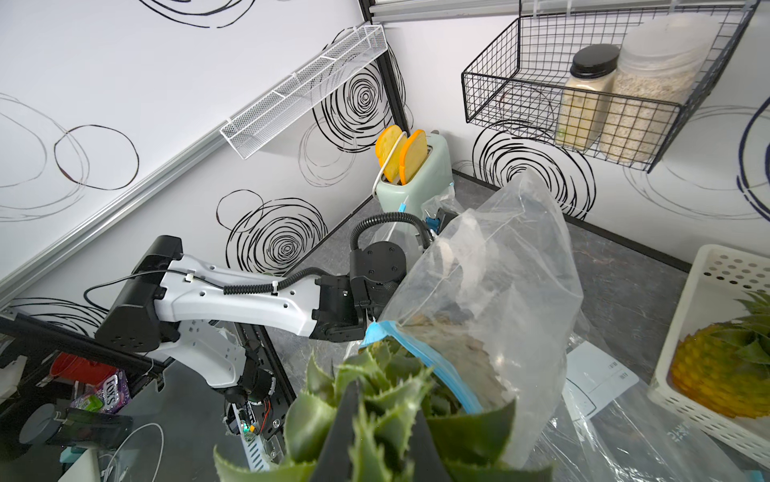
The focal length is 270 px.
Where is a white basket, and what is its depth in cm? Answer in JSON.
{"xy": [292, 97], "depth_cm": 64.0}
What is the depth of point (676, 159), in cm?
44.0
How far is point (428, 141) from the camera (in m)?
0.705
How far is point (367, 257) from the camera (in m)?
0.326
